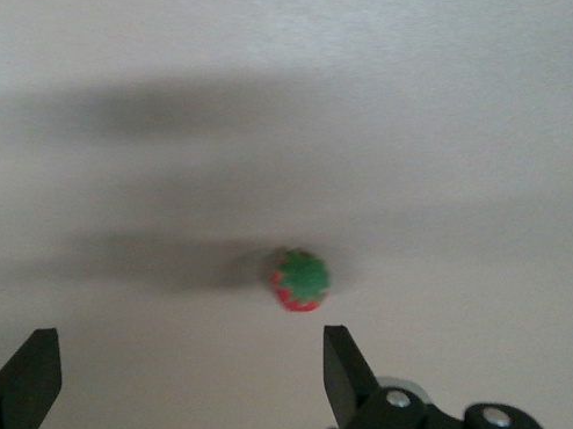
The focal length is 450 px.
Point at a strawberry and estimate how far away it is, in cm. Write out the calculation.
Pixel: (302, 280)
Endpoints: (285, 308), (315, 256)
Apparent size = sqrt((315 - 285)**2 + (308 - 256)**2) = 60 px
Actual size ~ 3.4 cm
Distance = focal length * actual size / apparent size = 450 * 3.4 / 60 = 25.5 cm
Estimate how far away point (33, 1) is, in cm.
23.5
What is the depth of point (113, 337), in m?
0.286
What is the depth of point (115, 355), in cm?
28.9
